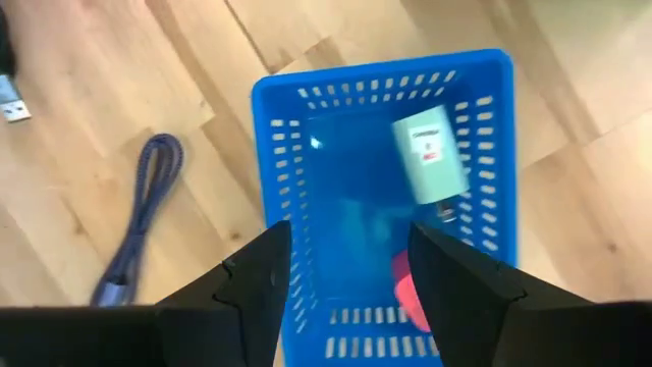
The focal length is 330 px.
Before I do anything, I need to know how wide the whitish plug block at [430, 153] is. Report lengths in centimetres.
2.5 cm

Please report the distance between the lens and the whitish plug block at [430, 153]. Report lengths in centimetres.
15.7 cm

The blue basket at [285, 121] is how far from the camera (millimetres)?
176 mm

